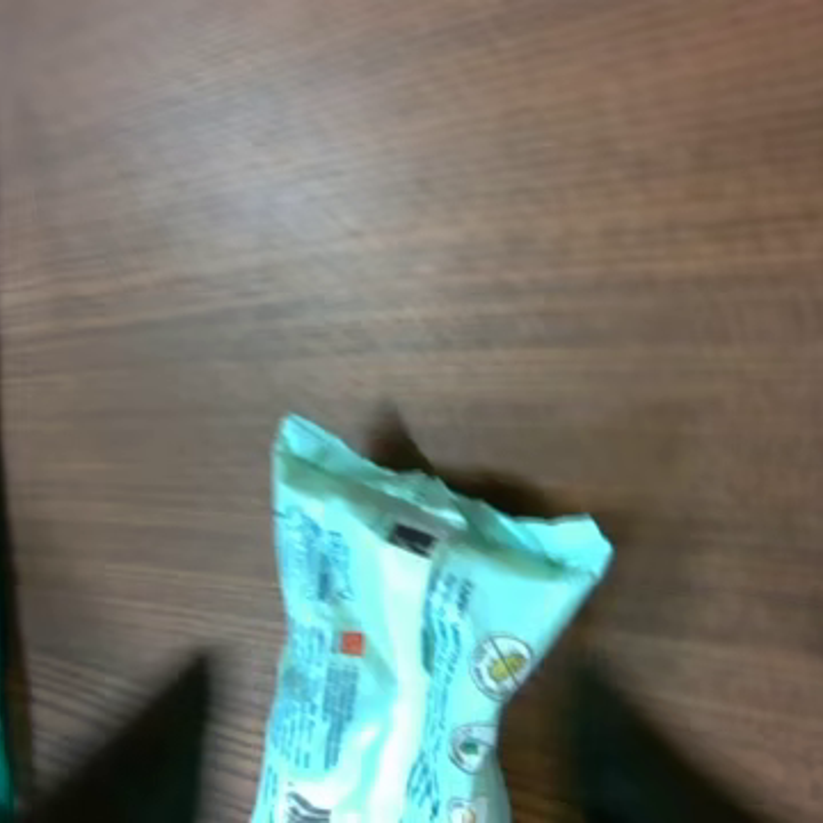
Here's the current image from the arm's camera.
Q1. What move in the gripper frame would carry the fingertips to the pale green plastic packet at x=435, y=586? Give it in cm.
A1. 0.9cm to the right, 2.0cm down, 4.5cm forward

